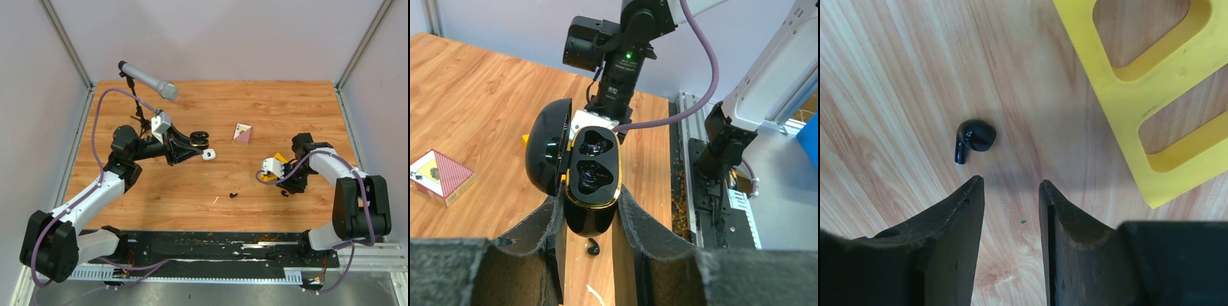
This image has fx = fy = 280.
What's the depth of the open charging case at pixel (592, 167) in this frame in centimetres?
11.6cm
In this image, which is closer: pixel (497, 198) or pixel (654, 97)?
pixel (497, 198)
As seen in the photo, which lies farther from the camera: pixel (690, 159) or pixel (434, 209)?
pixel (690, 159)
